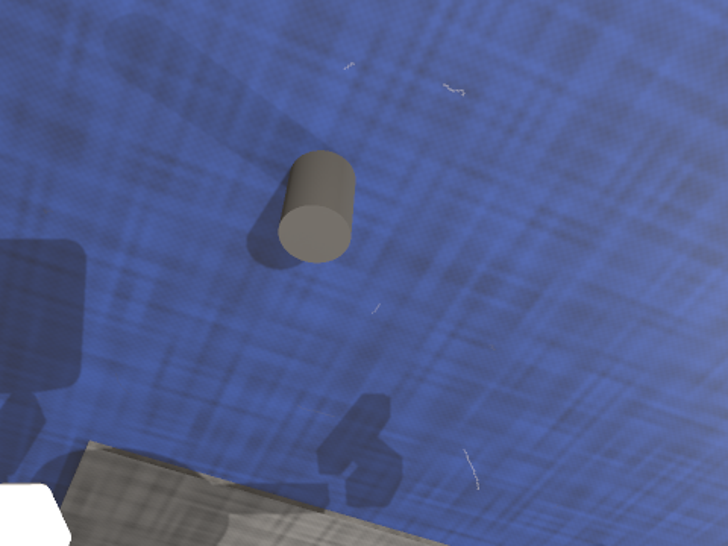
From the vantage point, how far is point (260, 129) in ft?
0.699

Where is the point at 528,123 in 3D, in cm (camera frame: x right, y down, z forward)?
(4.3, -3.9, 20.8)

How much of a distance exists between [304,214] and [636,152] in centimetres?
9.1

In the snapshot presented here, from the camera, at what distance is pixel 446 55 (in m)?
0.197

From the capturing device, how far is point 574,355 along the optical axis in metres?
0.263

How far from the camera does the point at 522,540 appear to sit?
336mm

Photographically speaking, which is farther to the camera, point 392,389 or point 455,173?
point 392,389

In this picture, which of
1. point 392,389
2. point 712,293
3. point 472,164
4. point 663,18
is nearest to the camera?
point 663,18

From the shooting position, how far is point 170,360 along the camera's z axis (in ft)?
0.890

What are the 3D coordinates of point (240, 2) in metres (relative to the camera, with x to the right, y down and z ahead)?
(-0.029, -0.064, 0.191)

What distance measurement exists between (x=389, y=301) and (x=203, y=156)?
72 mm

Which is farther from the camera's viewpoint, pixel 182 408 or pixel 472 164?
pixel 182 408

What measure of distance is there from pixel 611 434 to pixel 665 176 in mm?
112

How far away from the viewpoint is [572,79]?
200mm

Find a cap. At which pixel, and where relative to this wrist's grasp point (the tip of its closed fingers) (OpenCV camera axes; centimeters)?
[317, 207], offset (-1.8, -5.1, 8.0)

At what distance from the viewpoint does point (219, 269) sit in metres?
0.245

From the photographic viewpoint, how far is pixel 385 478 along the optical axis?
31.0 cm

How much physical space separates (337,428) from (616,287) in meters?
0.113
